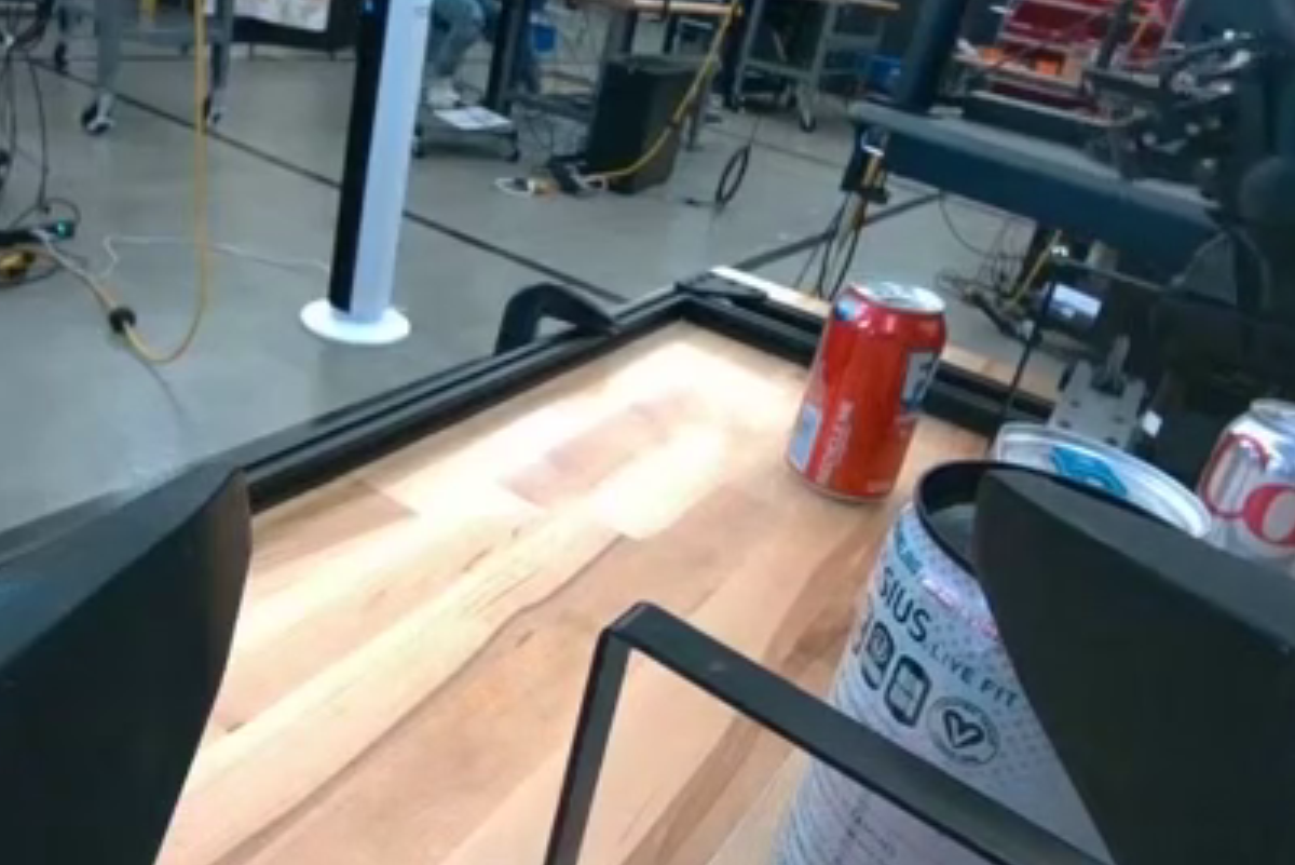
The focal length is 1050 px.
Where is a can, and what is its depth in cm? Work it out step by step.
Position in the image: (882, 335)
Edges: (831, 495), (902, 283)
Span in the image = √((902 - 831)² + (495 - 283)²) = 224 px
Physical span ≈ 13.0 cm
Distance from the camera = focal length × physical span / span in the image = 1050 × 13.0 / 224 = 60.9 cm
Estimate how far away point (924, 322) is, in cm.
58.5
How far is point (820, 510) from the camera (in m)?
0.598
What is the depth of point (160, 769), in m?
0.085
